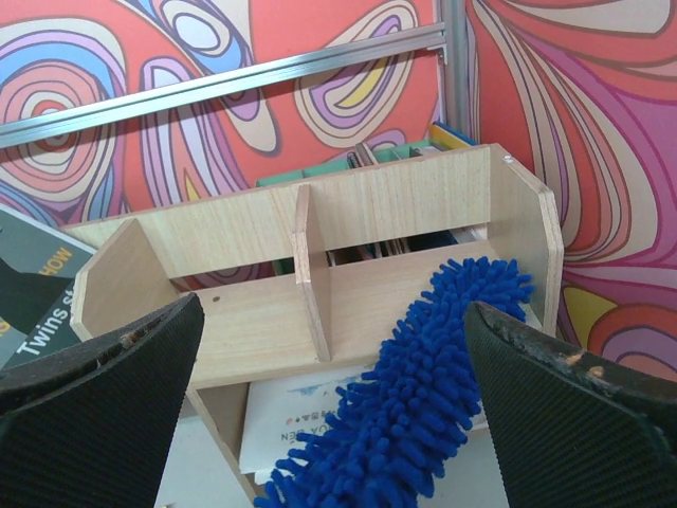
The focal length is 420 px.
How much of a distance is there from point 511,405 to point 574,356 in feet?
0.084

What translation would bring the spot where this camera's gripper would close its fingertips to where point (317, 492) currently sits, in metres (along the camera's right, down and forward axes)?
(-0.010, 0.119, 0.094)

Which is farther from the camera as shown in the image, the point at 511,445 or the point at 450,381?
the point at 450,381

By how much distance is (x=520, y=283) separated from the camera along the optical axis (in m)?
0.350

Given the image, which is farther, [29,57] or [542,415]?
[29,57]

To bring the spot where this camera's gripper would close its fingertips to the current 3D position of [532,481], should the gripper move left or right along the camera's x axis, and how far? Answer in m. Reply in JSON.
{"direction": "right", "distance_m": 0.048}

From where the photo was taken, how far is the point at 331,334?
15.30 inches

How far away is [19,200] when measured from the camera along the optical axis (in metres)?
0.680

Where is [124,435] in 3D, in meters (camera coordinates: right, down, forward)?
(-0.049, 0.041, 0.096)

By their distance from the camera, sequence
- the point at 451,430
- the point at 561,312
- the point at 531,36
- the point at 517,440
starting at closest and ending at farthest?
the point at 517,440
the point at 451,430
the point at 531,36
the point at 561,312

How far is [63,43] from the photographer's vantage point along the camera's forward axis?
0.583 m

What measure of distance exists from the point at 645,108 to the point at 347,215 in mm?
276

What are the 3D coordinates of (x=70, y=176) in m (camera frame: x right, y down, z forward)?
(-0.435, -0.134, 0.676)

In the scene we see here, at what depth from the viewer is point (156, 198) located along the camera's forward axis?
0.724 meters

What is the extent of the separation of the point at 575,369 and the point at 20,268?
45.3 cm

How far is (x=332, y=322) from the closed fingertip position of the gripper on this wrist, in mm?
258

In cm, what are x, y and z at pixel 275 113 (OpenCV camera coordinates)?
(-10.1, -23.6, 68.1)

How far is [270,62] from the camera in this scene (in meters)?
0.607

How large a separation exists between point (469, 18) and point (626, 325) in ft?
1.503

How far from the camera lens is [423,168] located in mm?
412

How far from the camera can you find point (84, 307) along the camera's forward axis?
34.2cm

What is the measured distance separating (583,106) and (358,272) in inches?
11.17

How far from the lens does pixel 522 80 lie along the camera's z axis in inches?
19.94

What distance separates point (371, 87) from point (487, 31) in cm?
19.2

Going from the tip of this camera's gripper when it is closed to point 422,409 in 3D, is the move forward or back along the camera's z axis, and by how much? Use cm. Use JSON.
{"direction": "forward", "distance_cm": 12.8}

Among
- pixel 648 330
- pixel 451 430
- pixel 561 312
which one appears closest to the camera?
pixel 451 430

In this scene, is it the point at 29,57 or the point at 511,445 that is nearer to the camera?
the point at 511,445
